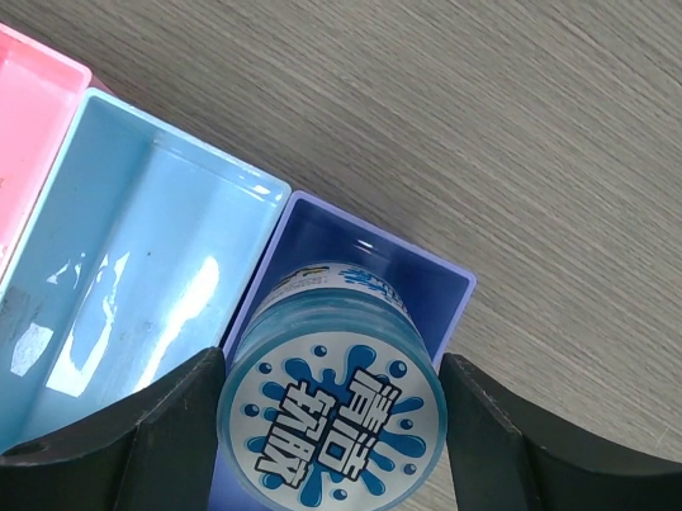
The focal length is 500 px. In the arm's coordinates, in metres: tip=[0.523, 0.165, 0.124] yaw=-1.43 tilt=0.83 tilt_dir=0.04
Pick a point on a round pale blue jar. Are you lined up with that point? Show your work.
Round pale blue jar: at (332, 408)
Where the gripper would land if lowered vertically: (334, 363)
Error right in the image ≈ -0.002 m
Error up in the image ≈ -0.008 m
Image right, in the arm's axes = (cos(yaw), sin(yaw)) = (cos(-1.43), sin(-1.43)) = (0.140, -0.990)
Image up, in the arm's axes = (-sin(yaw), cos(yaw)) = (0.990, 0.140)
Move = error right × image right + error up × image up = -0.002 × (0.140, -0.990) + (-0.008) × (0.990, 0.140) = (-0.008, 0.001) m
New position = tip + move = (0.523, 0.165) + (-0.008, 0.001) = (0.515, 0.166) m
Length of the move = √((-0.008)² + 0.001²) = 0.008 m
Lined up (within 0.02 m)? 0.008 < 0.02, so yes
